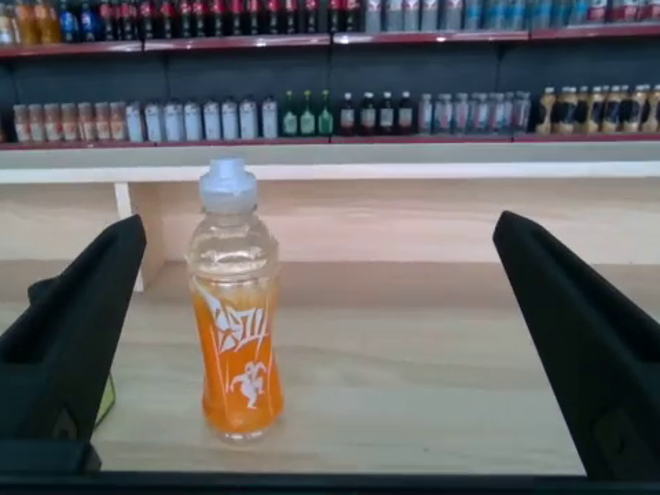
* **the bottle near (237,330) observed depth:** 0.25 metres
* **3D distance between the bottle near (237,330) and pixel (468,267):** 0.45 metres
* **pixel (468,267) compared to pixel (134,109), nearer:** Pixel (468,267)
* **measured distance pixel (458,87) to pixel (261,54):** 0.90 metres
* **pixel (442,459) camera distance:** 0.34 metres
* **pixel (326,50)-pixel (338,289) closer to camera:** Pixel (338,289)
